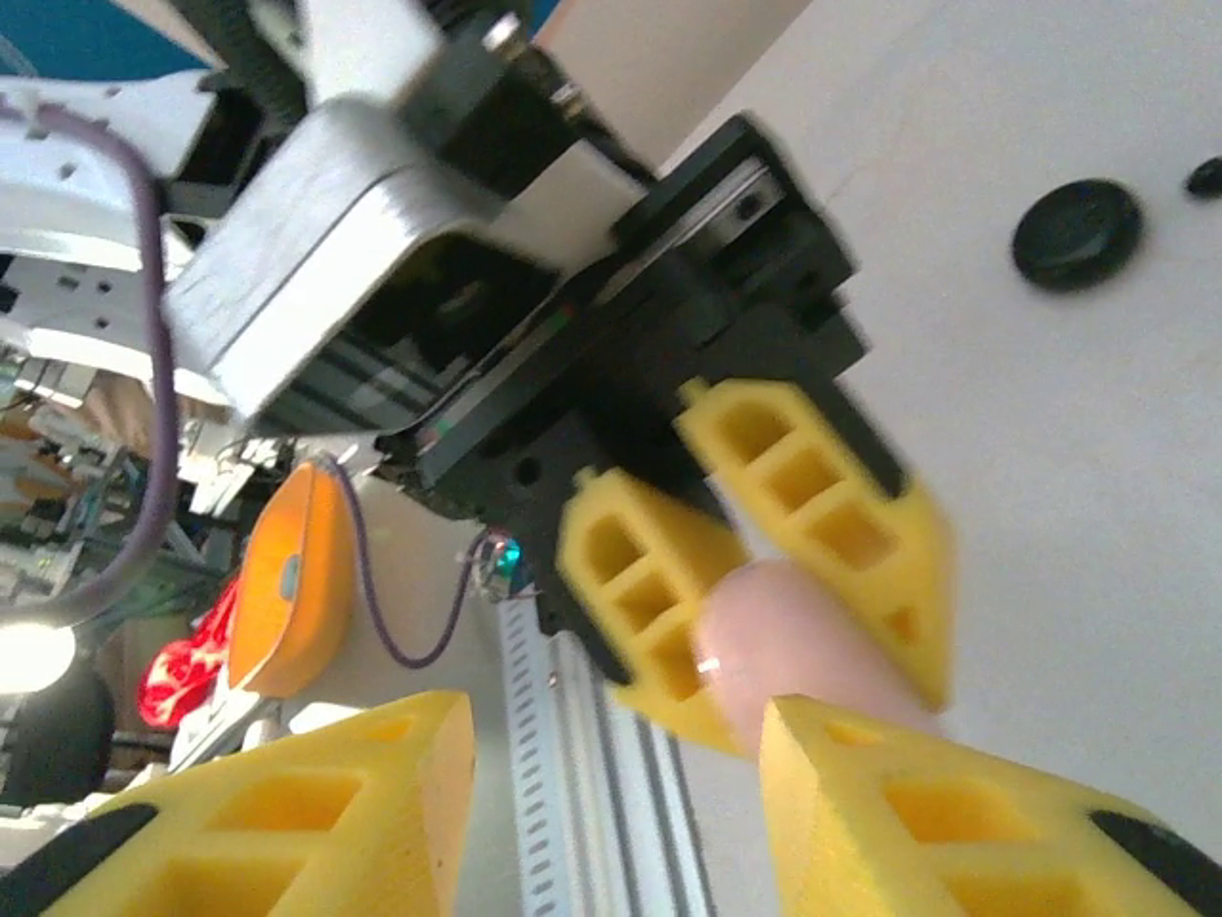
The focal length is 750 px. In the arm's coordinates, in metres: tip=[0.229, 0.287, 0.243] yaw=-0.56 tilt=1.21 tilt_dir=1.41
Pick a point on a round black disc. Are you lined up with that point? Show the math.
Round black disc: at (1077, 232)
Where the gripper would land if it went straight down: (1157, 859)
Offset right in the picture: about 0.054 m, ignoring height (the point only appears left of the landing spot because of the viewpoint)
Offset up in the picture: about 0.223 m
Picture right, in the arm's axes = (cos(yaw), sin(yaw)) = (cos(-0.56), sin(-0.56)) = (0.847, -0.531)
Picture up, in the arm's axes = (-sin(yaw), cos(yaw)) = (0.531, 0.847)
Move = offset right * picture right + offset up * picture up = 0.054 * (0.847, -0.531) + 0.223 * (0.531, 0.847) = (0.164, 0.160) m
New position = tip + move = (0.229, 0.287) + (0.164, 0.160) = (0.393, 0.447) m
Length of the move = sqrt(0.164^2 + 0.160^2) = 0.229 m
Lined up (within 0.02 m)? 0.229 >= 0.02, so no
